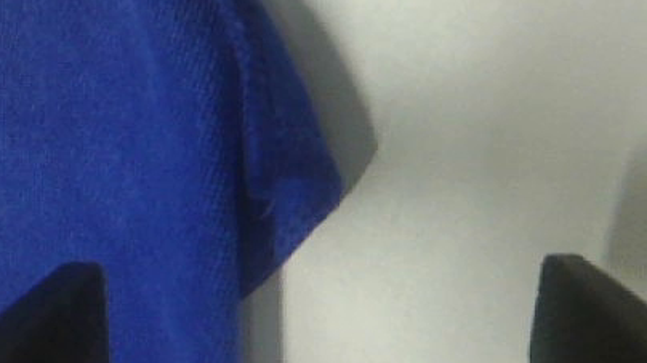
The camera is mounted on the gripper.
Prompt: In gripper terms, how much left/right and up/down until the tool tip points at the royal-blue towel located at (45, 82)?
Response: You point straight at the royal-blue towel after moving 2.5 in left and 0.4 in up.

Prompt: What is the remaining forward travel for the fingers to reach the royal-blue towel?
Response: Projected onto the approach axis, the distance from the fingertips to the royal-blue towel comes to 3.2 in.

